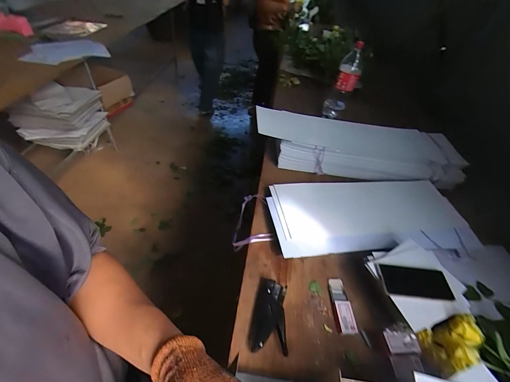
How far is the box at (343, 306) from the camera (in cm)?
61.6
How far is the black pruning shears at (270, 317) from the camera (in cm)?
57.7
